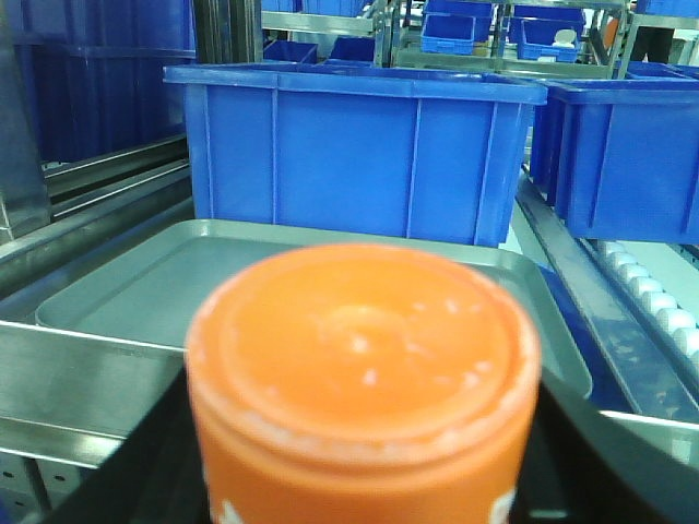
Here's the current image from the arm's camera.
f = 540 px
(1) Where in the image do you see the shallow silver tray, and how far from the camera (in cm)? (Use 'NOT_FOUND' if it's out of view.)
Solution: (142,278), 45.4 centimetres
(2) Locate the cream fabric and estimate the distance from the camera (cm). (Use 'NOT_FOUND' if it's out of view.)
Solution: NOT_FOUND
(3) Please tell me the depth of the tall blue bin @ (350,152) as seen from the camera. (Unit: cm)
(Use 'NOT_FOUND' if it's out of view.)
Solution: 52.7
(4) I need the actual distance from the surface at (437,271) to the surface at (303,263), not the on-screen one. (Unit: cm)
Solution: 2.5
